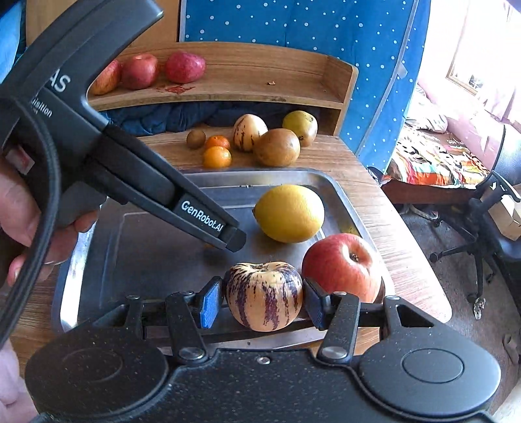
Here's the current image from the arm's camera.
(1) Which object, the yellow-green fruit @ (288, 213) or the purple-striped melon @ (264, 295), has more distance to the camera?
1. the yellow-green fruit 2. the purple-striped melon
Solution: 1. the yellow-green fruit
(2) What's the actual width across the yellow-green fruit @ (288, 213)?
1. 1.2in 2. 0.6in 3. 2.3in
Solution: 3. 2.3in
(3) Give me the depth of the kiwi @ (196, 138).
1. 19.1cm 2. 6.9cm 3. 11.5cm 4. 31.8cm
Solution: 4. 31.8cm
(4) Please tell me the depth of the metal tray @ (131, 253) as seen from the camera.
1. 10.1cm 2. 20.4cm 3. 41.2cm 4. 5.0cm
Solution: 2. 20.4cm
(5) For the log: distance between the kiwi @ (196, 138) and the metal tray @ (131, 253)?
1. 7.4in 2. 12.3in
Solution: 1. 7.4in
